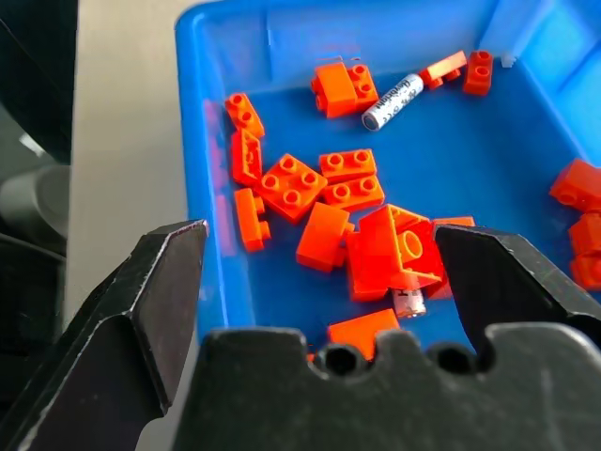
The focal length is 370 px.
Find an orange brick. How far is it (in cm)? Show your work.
Position in the image: (291, 187)
Endpoints: (269, 171), (313, 204)
Size in the image = √((313 − 269)² + (204 − 171)²) = 55 px
Physical size ≈ 3.1 cm
Distance = focal length × physical size / size in the image = 370 × 3.1 / 55 = 20.9 cm
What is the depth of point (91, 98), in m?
0.25
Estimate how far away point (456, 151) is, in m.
0.22
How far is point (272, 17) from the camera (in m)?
0.20
